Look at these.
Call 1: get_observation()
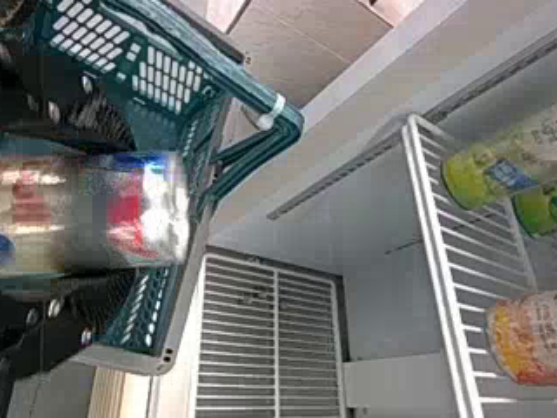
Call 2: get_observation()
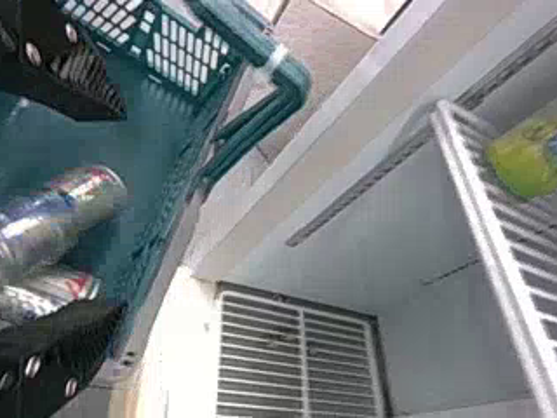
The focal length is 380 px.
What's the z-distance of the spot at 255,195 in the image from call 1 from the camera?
around 562 mm
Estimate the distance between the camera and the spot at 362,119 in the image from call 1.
around 412 mm
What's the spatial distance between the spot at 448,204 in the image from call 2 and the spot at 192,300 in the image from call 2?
around 412 mm
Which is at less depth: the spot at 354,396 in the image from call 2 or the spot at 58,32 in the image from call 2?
the spot at 58,32 in the image from call 2
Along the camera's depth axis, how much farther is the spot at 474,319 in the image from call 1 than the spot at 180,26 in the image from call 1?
around 147 mm
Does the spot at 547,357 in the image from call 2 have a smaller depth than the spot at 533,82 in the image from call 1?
yes
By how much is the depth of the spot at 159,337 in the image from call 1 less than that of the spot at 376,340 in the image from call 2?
545 mm
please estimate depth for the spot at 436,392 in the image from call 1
around 636 mm
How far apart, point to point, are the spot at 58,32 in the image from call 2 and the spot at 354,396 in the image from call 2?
around 732 mm
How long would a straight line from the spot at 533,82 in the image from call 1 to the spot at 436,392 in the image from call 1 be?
around 502 mm
